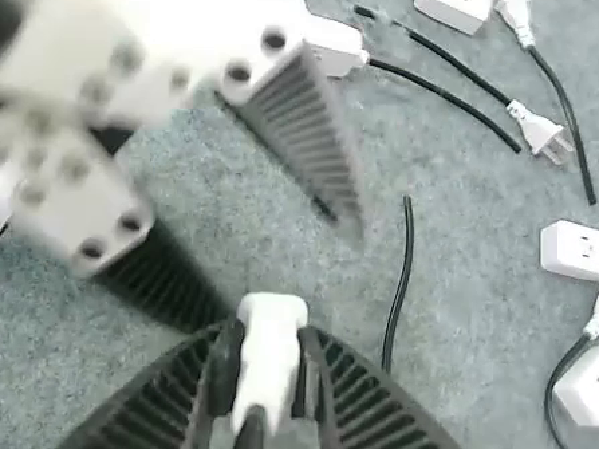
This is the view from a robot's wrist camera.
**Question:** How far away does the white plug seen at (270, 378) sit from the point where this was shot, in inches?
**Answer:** approximately 4.3 inches

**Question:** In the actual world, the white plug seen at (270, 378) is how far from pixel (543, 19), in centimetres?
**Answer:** approximately 44.9 centimetres

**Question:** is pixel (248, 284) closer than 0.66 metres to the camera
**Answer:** yep

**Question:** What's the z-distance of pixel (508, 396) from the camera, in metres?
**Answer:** approximately 0.355 metres

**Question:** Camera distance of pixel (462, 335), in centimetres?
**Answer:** approximately 35.8 centimetres

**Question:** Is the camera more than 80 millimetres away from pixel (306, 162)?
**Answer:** yep

